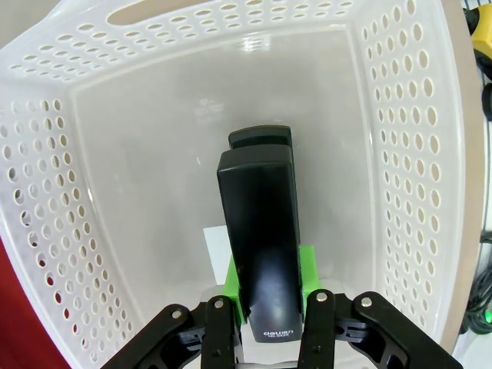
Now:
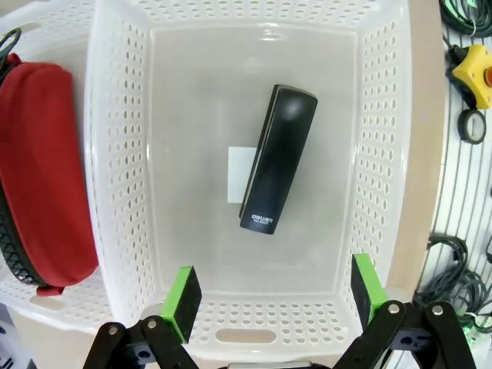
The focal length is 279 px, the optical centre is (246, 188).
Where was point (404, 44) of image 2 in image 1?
[439, 38]
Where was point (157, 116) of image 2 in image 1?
[106, 204]
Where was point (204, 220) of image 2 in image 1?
hidden
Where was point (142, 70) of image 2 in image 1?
[70, 151]
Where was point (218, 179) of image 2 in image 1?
[201, 269]
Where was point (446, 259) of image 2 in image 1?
[487, 256]
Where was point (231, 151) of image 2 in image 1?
[206, 233]
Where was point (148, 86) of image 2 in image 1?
[84, 168]
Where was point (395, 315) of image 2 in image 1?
on the gripper
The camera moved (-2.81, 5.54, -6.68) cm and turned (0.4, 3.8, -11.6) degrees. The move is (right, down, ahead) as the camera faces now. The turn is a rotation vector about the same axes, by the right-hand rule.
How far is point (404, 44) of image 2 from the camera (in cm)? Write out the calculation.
Same point in image 1: (439, 38)
Lens distortion: too large to triangulate
Depth ≈ 14.8 cm
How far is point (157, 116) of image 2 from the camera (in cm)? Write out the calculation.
Same point in image 1: (106, 204)
Lens distortion: too large to triangulate
Depth ≈ 23.3 cm
